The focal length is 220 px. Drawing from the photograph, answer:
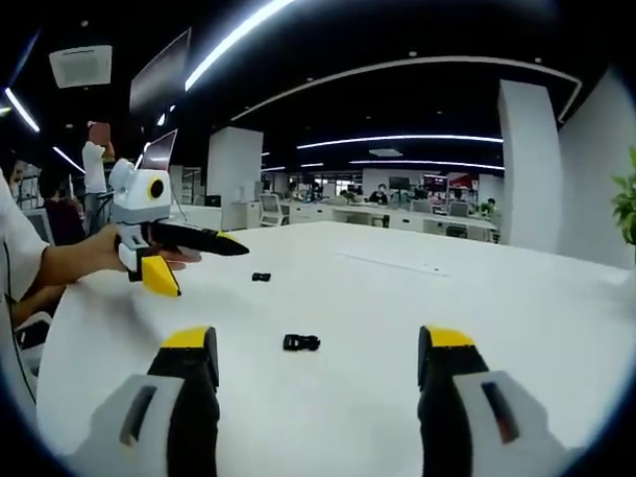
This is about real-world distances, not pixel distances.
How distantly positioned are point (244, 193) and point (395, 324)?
455.3 cm

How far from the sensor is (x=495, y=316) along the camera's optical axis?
21.1 cm

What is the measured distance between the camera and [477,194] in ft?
13.64

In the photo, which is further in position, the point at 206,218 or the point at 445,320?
the point at 206,218

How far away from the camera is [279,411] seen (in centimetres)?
11.2

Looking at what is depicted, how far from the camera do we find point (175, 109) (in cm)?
325.0

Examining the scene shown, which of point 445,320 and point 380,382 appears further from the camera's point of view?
point 445,320

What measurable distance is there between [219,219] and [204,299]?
207.0 centimetres

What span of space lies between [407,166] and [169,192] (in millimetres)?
5394

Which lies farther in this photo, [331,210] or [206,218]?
[331,210]

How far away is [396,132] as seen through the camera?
416.8cm

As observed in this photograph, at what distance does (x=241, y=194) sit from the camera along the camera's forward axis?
4408 mm

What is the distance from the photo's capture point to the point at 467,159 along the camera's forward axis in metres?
4.01

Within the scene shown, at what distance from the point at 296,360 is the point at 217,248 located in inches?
6.82

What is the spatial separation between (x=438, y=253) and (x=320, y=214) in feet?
8.67

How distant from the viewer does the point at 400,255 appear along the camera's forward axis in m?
0.53

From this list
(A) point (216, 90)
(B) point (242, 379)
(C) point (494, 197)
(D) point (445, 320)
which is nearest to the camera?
(B) point (242, 379)

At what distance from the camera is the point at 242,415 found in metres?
0.10

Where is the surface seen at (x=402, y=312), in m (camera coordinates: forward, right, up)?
(0.250, 0.106, -0.093)

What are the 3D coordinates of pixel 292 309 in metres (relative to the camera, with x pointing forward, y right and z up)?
(0.258, -0.031, -0.087)

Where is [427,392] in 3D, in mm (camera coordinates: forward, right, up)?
(63, 43, -61)

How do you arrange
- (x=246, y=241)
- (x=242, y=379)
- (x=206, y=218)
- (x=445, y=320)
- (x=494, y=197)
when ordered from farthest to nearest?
(x=494, y=197)
(x=206, y=218)
(x=246, y=241)
(x=445, y=320)
(x=242, y=379)

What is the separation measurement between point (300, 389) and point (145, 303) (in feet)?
0.77
